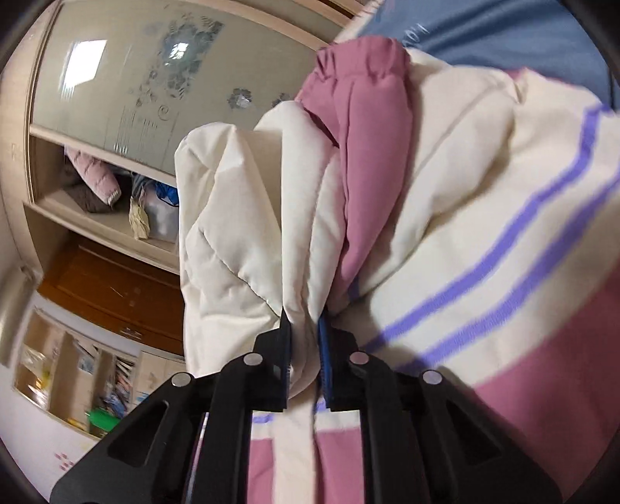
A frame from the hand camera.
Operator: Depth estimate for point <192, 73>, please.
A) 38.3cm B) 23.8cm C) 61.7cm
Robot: C
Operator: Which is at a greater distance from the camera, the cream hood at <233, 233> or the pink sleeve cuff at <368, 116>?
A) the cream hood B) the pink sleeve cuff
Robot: A
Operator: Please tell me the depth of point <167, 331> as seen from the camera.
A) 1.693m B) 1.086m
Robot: A
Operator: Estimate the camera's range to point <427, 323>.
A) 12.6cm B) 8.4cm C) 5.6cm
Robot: B
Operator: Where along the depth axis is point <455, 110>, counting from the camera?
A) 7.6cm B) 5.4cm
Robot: A
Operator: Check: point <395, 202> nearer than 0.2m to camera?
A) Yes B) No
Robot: A
